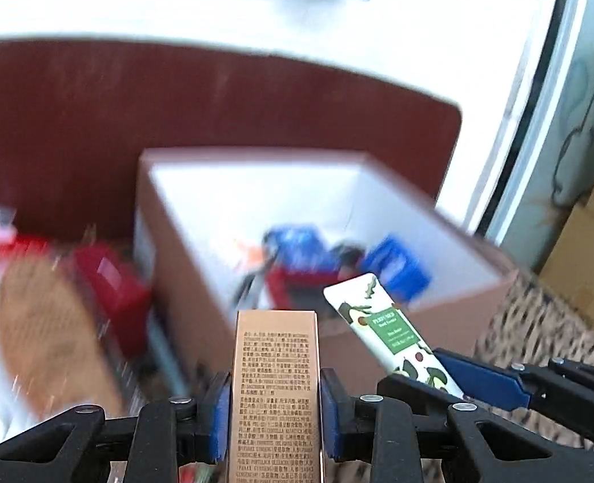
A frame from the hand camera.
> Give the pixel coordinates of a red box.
column 112, row 285
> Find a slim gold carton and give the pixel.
column 276, row 399
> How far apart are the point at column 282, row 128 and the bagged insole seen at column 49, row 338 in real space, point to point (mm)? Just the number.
346
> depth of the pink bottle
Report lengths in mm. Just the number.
not in frame
